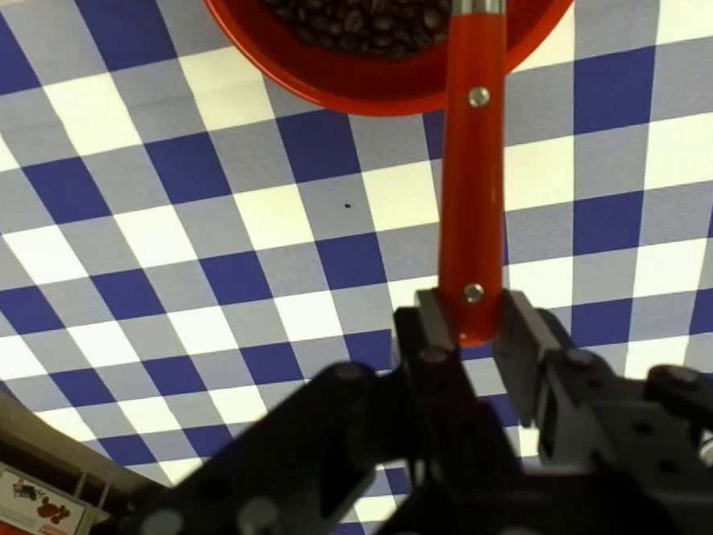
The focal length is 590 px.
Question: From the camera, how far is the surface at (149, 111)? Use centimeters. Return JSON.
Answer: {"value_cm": 33.2}

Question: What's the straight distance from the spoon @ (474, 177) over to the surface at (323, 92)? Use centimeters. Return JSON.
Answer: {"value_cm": 13.2}

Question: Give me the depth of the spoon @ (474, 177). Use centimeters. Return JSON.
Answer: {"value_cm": 15.2}

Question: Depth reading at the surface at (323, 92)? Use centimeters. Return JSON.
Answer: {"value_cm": 26.3}

